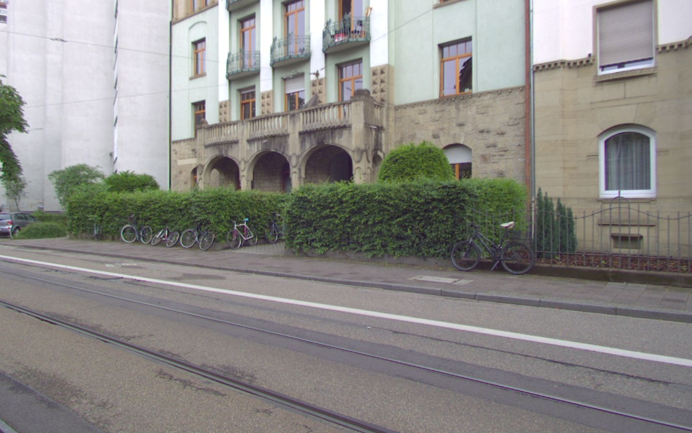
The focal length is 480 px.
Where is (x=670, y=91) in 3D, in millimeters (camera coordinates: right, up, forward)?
(8914, 3390, 14295)

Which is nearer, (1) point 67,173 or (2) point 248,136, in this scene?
(2) point 248,136

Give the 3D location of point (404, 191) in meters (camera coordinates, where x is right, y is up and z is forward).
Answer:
(1.40, 0.60, 12.10)

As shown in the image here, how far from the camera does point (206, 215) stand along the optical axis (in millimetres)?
16232

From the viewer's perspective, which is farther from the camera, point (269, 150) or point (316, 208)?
point (269, 150)

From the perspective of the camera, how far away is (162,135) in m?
32.9

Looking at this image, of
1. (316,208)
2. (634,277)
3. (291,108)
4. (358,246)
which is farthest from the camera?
(291,108)

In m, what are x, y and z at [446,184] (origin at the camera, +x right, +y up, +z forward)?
(2.33, 0.73, 11.57)

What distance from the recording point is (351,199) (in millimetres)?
12914

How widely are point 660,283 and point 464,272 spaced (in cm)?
329

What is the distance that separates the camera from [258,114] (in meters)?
22.8

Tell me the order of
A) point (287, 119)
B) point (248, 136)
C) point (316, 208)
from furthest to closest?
point (248, 136) → point (287, 119) → point (316, 208)

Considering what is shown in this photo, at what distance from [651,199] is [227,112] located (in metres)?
18.0

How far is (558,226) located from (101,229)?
1852cm

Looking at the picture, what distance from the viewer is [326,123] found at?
1832 cm

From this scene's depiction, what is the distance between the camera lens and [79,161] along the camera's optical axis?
3653 cm

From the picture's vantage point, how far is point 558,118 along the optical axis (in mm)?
15602

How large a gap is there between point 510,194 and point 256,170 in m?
12.8

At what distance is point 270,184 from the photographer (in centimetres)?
2223

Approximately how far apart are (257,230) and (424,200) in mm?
7781

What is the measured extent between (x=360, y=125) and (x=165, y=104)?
20.9 metres

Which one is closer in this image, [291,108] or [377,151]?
[377,151]

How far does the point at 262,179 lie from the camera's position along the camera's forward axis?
73.9 ft
